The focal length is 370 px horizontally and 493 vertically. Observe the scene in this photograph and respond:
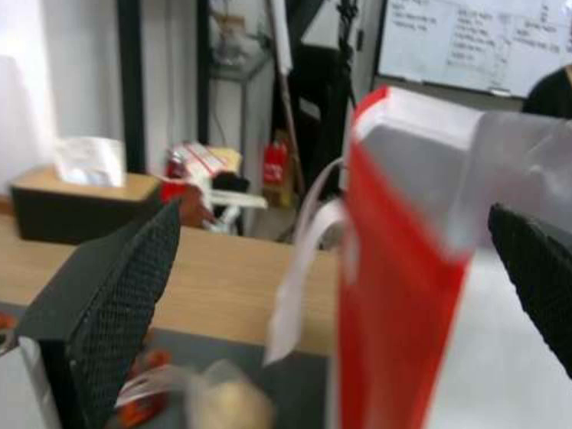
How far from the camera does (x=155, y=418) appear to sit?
43.3 cm

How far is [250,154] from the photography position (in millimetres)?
2097

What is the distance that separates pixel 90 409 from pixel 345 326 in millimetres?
199

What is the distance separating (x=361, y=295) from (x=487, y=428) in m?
0.083

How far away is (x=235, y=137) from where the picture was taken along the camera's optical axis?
1.845 metres

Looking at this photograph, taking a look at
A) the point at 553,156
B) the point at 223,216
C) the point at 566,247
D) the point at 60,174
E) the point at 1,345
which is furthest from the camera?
the point at 223,216

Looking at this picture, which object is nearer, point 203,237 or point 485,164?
point 485,164

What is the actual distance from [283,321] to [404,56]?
8.331 ft

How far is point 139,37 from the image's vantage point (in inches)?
31.78

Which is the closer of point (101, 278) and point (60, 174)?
point (101, 278)

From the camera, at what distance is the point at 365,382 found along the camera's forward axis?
0.696ft

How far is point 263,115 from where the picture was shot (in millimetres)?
2474

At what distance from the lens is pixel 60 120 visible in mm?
756

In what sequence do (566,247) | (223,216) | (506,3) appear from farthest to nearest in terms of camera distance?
(506,3)
(223,216)
(566,247)

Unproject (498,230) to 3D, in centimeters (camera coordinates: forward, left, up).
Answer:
(11.7, -6.8, -0.4)

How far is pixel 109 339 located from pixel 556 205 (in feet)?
1.347

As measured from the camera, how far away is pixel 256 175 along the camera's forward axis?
7.953 ft

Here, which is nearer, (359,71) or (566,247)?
(566,247)

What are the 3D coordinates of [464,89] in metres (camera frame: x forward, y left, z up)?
(2.557, -1.263, 0.668)

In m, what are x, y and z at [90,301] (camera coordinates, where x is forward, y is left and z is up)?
(0.076, 0.039, -0.013)

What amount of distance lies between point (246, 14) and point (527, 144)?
249.8 centimetres

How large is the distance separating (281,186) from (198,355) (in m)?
2.197

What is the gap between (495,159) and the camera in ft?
1.200
